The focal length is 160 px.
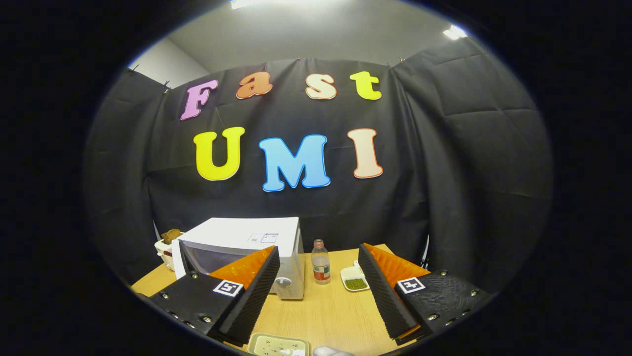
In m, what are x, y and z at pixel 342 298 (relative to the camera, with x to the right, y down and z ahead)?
(0.082, 0.426, 0.372)

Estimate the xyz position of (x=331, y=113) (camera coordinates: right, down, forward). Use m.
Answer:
(0.076, -0.417, 0.779)

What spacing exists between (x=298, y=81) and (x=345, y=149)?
21.77 inches

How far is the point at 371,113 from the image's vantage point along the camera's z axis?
31.13 inches

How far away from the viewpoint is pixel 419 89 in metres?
0.62

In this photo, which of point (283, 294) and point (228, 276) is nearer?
point (228, 276)

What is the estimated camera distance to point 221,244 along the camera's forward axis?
34.8cm

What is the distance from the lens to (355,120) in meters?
0.79

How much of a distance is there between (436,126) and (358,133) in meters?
0.43

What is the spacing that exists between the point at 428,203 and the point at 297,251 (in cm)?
67.3

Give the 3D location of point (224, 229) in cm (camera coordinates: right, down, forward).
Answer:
(-32.1, 18.8, 46.2)

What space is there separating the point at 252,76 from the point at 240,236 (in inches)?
40.17

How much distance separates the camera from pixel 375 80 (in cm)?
79.2

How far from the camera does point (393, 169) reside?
784mm

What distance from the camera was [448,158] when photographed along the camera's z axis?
0.54 meters

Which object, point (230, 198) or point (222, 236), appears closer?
point (222, 236)

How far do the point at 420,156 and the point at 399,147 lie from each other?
0.13 meters

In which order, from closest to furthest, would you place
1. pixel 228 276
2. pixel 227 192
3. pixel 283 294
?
1. pixel 228 276
2. pixel 283 294
3. pixel 227 192

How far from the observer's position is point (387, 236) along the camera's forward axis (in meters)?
0.79

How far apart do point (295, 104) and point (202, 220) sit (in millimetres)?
919

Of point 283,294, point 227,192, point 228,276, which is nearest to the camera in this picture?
point 228,276

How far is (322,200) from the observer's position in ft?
2.54

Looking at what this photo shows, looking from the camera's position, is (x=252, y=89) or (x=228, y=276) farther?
(x=252, y=89)
